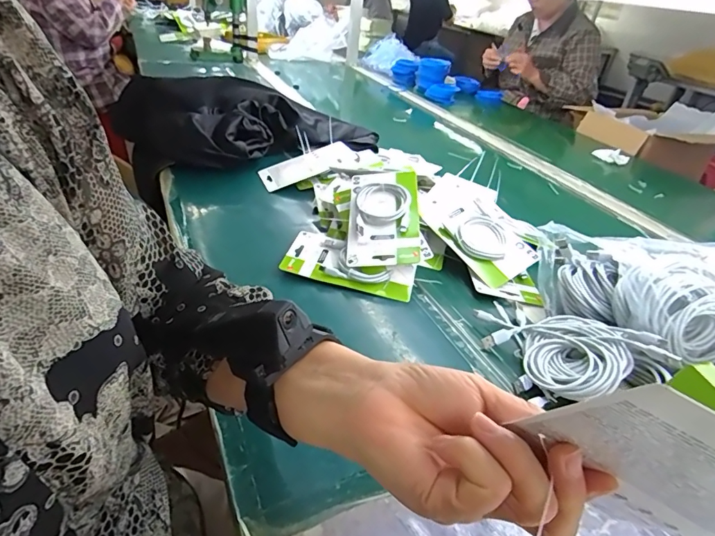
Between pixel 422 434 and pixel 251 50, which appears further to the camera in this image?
pixel 251 50

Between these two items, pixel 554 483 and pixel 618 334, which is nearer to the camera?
pixel 554 483

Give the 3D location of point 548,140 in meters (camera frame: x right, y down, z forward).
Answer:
(0.727, -0.484, 1.731)

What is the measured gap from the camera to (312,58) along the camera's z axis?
6.860ft

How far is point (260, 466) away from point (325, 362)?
162 mm

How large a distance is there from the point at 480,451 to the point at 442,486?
0.025 meters

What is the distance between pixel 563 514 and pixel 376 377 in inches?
4.27

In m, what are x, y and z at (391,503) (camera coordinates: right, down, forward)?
(0.027, 0.187, 0.362)

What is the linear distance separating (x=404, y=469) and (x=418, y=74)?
1.803 m

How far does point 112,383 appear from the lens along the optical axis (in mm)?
224

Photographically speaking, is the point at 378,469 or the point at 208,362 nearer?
the point at 378,469

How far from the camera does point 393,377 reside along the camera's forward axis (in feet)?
0.825

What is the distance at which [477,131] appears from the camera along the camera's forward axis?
53.62 inches

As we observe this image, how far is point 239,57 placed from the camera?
6.076 feet

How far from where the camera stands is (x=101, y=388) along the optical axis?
0.714 ft

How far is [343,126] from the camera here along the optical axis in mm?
1106

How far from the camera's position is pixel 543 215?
3.617ft

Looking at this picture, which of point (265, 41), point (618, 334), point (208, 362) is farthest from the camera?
point (265, 41)

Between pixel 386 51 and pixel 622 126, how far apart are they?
104.3cm

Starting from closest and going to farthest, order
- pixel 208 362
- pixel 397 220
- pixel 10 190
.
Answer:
pixel 10 190 < pixel 208 362 < pixel 397 220

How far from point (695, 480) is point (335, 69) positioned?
223.6 centimetres

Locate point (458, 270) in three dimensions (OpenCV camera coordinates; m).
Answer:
(0.150, 0.004, 0.673)

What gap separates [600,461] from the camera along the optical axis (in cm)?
20.4
